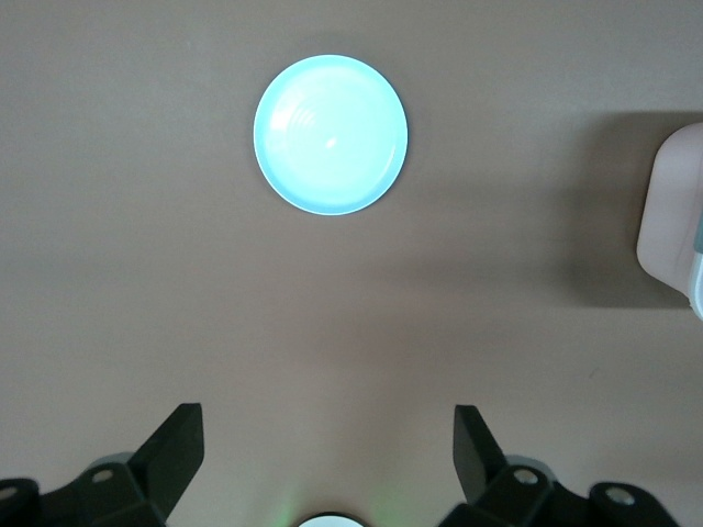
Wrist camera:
the light blue plate at pixel [331, 125] forward offset from the gripper tips along the tool axis (inches)	14.7
